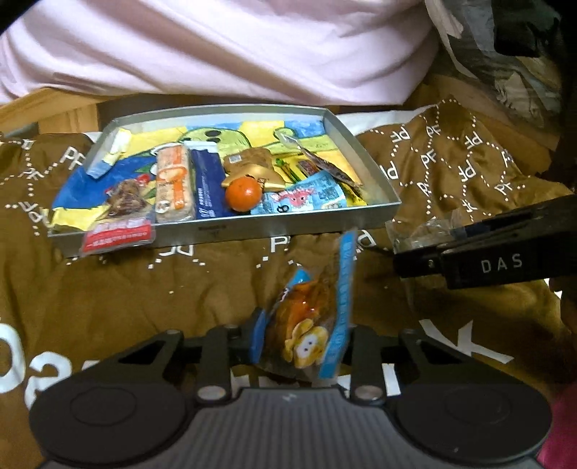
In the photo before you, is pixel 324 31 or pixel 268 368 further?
pixel 324 31

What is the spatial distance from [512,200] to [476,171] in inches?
2.82

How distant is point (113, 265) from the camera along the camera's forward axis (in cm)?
20.0

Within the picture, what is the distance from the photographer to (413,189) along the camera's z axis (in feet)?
1.027

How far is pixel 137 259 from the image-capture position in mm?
209

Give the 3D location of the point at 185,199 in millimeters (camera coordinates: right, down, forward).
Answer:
(-92, -45, 218)

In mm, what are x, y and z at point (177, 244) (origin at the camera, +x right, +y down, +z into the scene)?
(-101, -5, 223)

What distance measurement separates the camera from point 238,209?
24.0cm

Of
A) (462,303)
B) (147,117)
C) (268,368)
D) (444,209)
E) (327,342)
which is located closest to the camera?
(327,342)

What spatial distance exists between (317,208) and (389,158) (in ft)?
0.545

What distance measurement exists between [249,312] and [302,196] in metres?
0.122

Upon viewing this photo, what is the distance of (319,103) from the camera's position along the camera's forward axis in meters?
0.410

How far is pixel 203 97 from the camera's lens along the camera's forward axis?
0.360 meters

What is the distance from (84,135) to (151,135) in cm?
10.9

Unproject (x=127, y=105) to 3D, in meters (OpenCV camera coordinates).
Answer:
(-0.263, -0.234, 0.323)

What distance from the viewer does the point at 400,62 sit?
1.409 ft

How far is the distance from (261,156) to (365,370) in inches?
11.33

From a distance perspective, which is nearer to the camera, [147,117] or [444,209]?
[444,209]

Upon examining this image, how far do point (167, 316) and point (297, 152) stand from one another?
26.0 centimetres

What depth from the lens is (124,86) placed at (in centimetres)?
28.1

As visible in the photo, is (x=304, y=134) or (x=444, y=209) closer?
(x=444, y=209)

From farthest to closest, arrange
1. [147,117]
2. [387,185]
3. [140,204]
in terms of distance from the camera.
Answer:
1. [147,117]
2. [387,185]
3. [140,204]

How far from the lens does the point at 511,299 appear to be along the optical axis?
0.171 metres
